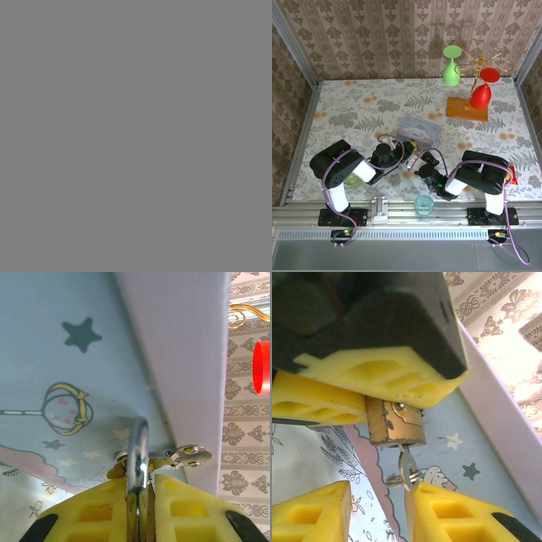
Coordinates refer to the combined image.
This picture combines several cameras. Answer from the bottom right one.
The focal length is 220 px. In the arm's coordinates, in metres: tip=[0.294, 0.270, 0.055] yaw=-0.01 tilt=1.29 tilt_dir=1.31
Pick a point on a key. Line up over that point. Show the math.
Key: pixel (408, 470)
Going straight down, the gripper lands at: (378, 490)
Error right in the picture ≈ -0.005 m, after correcting for the viewing angle (in raw pixels, the point is right of the landing spot)
Error up in the picture ≈ -0.001 m
Picture right, in the arm's axes = (cos(yaw), sin(yaw)) = (cos(-0.01), sin(-0.01)) = (1.000, -0.010)
Picture up, in the arm's axes = (-sin(yaw), cos(yaw)) = (0.010, 1.000)
Move = error right × picture right + error up × picture up = -0.005 × (1.000, -0.010) + (-0.001) × (0.010, 1.000) = (-0.005, -0.001) m
New position = tip + move = (0.294, 0.270) + (-0.005, -0.001) = (0.289, 0.269) m
Length of the move = √((-0.005)² + (-0.001)²) = 0.005 m
Already lined up (within 0.02 m)? 0.005 < 0.02, so yes
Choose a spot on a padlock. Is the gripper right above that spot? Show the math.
Padlock: pixel (395, 422)
Going straight down, the gripper lands at: (378, 490)
Error right in the picture ≈ -0.019 m, after correcting for the viewing angle (in raw pixels, the point is right of the landing spot)
Error up in the picture ≈ 0.007 m
Picture right, in the arm's axes = (cos(yaw), sin(yaw)) = (cos(-0.01), sin(-0.01)) = (1.000, -0.010)
Picture up, in the arm's axes = (-sin(yaw), cos(yaw)) = (0.010, 1.000)
Move = error right × picture right + error up × picture up = -0.019 × (1.000, -0.010) + 0.007 × (0.010, 1.000) = (-0.019, 0.007) m
New position = tip + move = (0.294, 0.270) + (-0.019, 0.007) = (0.275, 0.277) m
Length of the move = √((-0.019)² + 0.007²) = 0.02025 m
Lined up (within 0.02 m)? 0.02025 ≥ 0.02, so no
